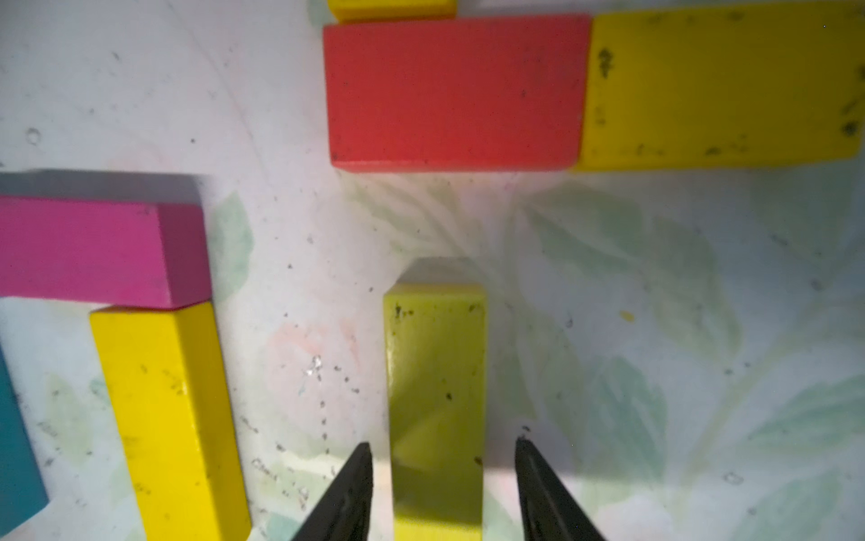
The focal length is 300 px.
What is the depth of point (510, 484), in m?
0.106
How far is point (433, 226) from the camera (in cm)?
9.1
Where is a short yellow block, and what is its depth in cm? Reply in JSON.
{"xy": [731, 85], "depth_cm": 6.6}
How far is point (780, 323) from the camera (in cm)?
8.6
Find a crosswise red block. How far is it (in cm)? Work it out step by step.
Position in the image: (464, 94)
Edge pixels: (327, 100), (585, 91)
Apparent size = √((585 − 327)² + (100 − 91)²) = 258 px
Actual size ≈ 6.0 cm
Depth = focal length × actual size / apparent size = 300 × 6.0 / 258 = 7.0 cm
